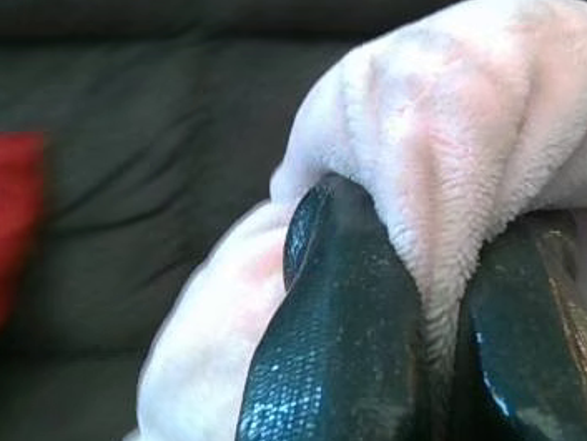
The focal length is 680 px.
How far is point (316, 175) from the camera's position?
0.326 ft

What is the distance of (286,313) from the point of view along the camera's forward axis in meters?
0.064

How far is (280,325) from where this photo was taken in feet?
0.211

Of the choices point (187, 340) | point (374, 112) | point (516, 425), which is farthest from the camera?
point (187, 340)

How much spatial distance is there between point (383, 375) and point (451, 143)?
2.5 centimetres

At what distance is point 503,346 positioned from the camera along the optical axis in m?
0.059

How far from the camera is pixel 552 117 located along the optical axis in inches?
2.82

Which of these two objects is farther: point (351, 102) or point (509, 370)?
point (351, 102)

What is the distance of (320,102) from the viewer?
0.306ft

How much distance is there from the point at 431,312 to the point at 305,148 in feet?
0.144

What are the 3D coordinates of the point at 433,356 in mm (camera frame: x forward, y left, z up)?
(66, -14, -13)

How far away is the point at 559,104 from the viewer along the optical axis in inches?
2.84

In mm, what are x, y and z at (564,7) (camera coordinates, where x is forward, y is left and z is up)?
(81, -35, 27)

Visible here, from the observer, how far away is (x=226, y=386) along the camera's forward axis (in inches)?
4.24

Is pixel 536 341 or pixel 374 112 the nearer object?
pixel 536 341

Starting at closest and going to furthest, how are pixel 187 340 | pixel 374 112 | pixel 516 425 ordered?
pixel 516 425
pixel 374 112
pixel 187 340

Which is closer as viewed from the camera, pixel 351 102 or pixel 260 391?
pixel 260 391

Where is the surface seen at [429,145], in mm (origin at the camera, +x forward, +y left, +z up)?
(69, -14, 8)

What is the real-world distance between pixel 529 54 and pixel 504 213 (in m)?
0.020

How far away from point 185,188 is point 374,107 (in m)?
0.620

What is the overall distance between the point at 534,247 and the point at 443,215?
0.011 metres

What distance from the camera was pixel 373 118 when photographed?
0.079 m
